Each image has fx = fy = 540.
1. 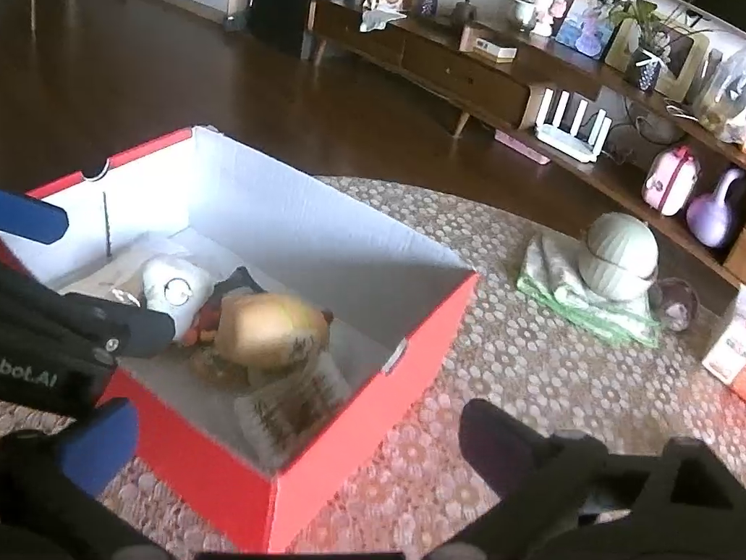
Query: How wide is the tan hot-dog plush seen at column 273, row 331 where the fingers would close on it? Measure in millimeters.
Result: About 49 millimetres.
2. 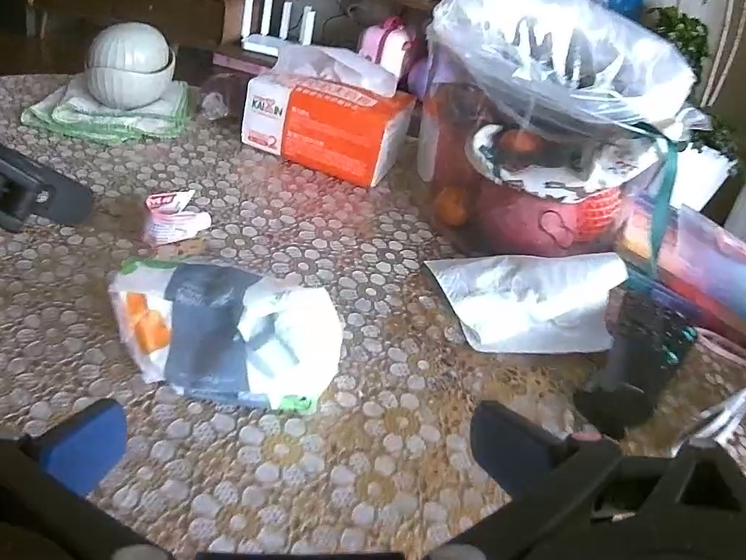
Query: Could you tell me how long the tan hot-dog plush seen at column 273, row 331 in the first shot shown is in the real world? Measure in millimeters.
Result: About 72 millimetres.
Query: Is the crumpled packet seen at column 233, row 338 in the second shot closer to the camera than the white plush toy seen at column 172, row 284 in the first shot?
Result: Yep.
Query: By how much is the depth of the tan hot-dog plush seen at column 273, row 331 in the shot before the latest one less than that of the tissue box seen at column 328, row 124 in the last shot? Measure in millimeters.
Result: 109 millimetres.
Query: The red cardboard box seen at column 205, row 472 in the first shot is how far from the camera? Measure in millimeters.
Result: About 256 millimetres.
